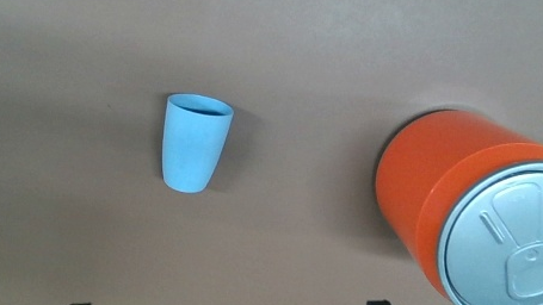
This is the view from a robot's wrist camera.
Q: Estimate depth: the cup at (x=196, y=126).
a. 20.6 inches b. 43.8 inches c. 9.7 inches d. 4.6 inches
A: a
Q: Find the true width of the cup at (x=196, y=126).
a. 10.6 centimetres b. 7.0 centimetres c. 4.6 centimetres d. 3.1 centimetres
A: b
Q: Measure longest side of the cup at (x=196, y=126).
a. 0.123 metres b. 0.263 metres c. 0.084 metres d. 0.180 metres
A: a
